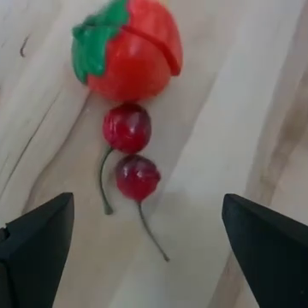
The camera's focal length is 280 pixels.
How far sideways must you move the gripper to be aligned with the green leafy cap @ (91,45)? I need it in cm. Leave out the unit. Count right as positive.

-2.3

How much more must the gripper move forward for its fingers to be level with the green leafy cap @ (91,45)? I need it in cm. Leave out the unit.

1.7

